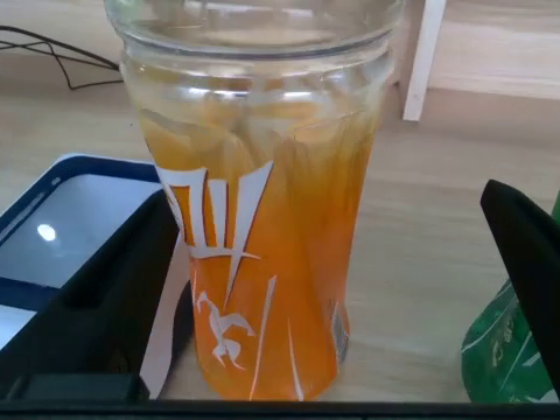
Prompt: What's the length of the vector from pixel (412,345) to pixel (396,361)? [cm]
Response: 1.4 centimetres

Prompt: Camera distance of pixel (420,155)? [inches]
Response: 13.4 inches

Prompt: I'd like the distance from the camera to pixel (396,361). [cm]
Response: 19.5 centimetres

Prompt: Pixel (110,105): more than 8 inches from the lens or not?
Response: yes

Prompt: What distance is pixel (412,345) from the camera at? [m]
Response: 0.201 metres

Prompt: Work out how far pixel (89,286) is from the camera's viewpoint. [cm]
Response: 8.2 centimetres

